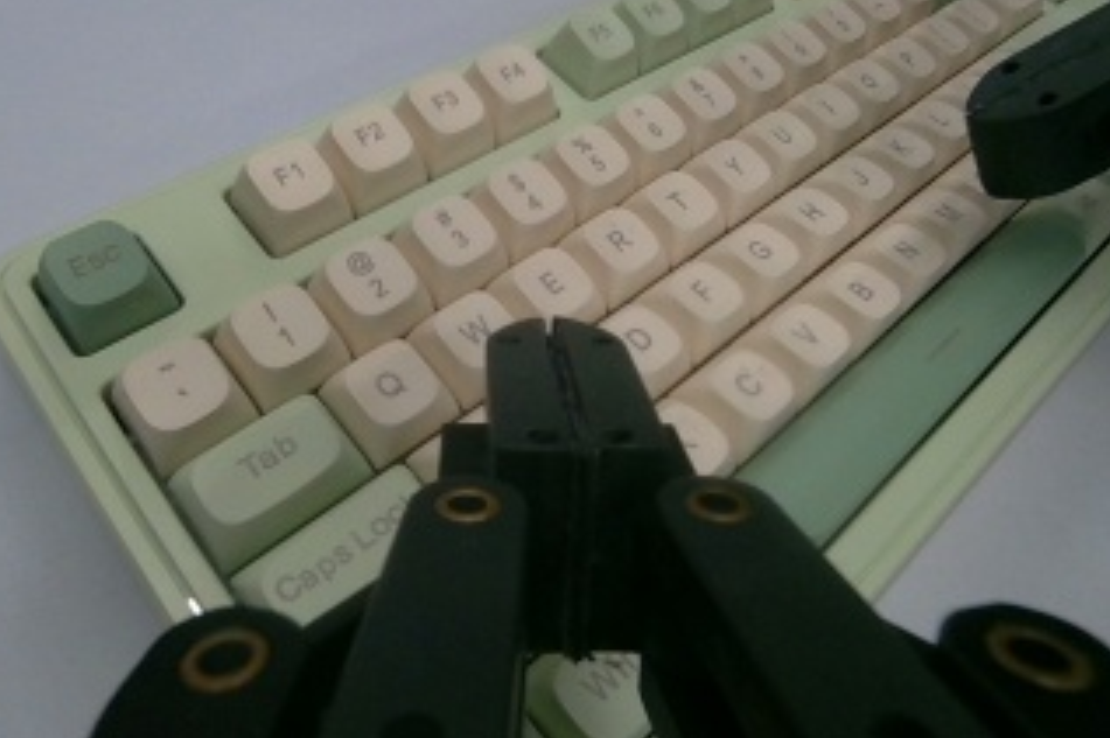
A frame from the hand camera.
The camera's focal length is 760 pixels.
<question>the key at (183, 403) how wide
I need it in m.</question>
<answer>0.017 m</answer>
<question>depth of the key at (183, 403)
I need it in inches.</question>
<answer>4.7 in</answer>
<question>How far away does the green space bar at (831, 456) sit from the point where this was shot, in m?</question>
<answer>0.133 m</answer>
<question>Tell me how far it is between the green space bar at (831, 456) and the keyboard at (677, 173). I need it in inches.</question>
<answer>2.7 in</answer>
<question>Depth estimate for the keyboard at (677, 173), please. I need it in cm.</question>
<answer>16.5 cm</answer>
